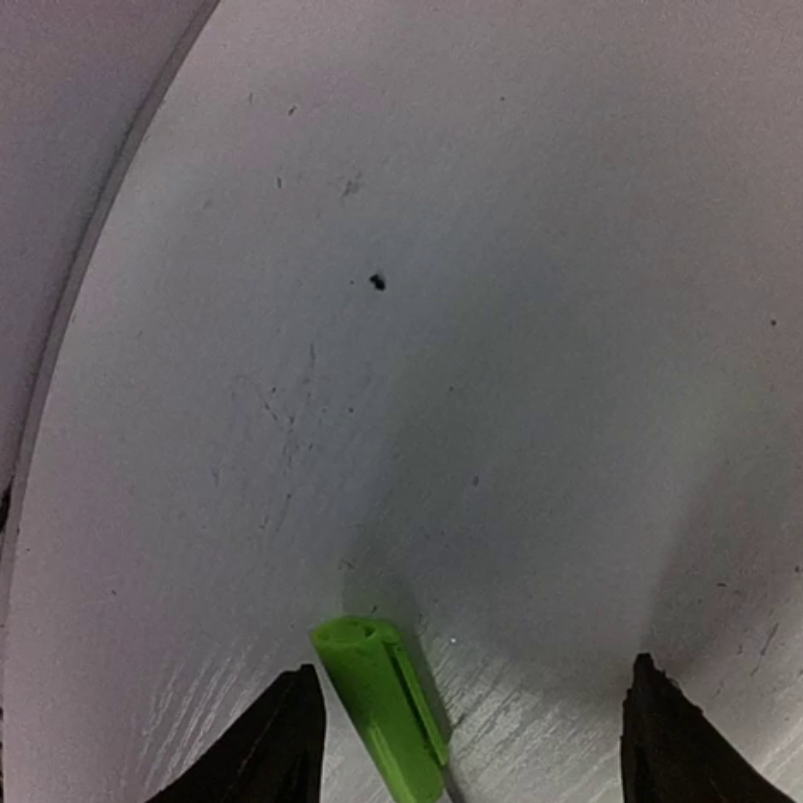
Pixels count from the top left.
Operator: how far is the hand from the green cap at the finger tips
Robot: 0.018 meters.
